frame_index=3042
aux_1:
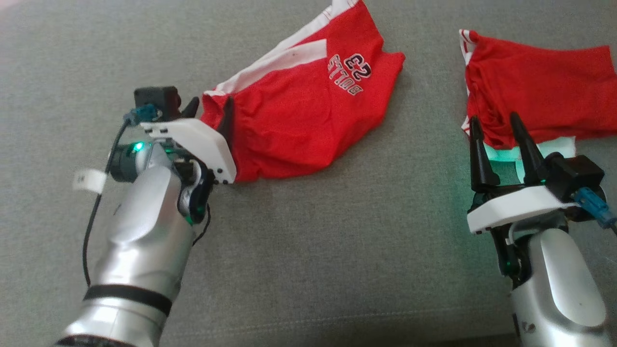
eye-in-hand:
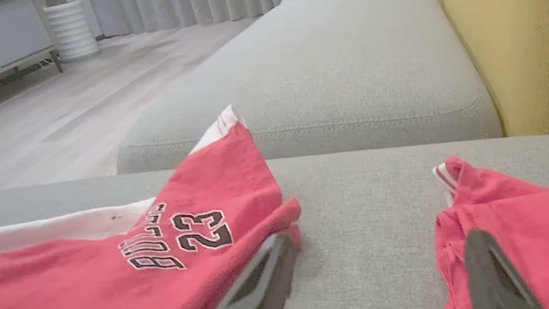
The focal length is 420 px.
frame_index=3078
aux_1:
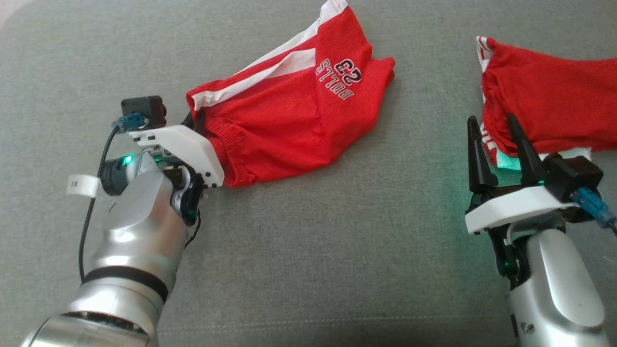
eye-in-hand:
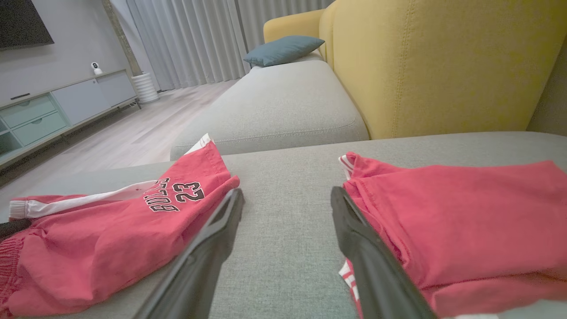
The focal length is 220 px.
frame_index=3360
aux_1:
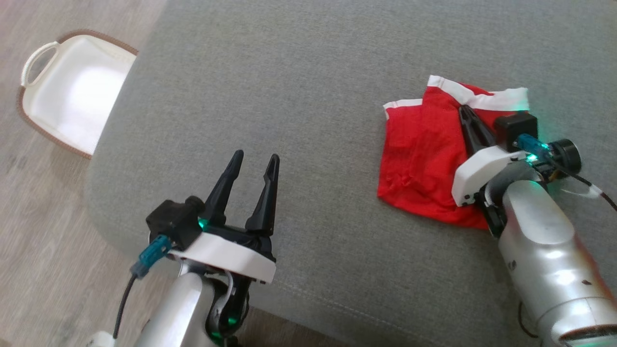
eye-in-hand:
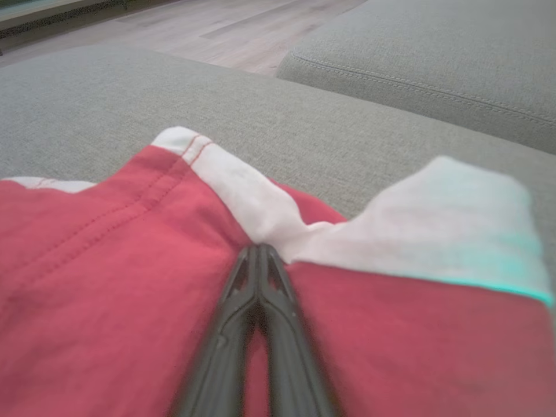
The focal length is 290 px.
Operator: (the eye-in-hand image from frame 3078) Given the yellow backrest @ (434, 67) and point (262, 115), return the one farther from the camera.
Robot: Point (262, 115)
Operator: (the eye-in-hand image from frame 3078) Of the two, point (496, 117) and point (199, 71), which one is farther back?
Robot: Point (199, 71)
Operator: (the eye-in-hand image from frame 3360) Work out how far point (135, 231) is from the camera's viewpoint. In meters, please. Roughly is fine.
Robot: 0.08 m
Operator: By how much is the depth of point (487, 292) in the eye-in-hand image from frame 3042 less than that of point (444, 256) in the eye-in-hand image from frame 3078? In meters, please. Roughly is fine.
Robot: 0.06 m
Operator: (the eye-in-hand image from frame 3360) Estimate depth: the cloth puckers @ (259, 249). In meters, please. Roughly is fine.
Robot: 0.09 m
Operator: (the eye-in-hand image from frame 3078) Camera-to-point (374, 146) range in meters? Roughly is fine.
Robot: 0.35 m
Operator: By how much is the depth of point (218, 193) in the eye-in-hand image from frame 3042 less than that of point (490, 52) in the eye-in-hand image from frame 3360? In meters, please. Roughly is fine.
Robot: 0.08 m
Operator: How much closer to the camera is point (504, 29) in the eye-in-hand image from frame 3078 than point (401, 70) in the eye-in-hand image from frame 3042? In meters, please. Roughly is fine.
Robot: 0.28 m
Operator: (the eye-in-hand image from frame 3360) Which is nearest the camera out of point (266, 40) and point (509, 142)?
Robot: Point (509, 142)
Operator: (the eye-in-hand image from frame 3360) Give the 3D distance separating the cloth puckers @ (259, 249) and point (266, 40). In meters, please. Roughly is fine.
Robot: 1.72 m
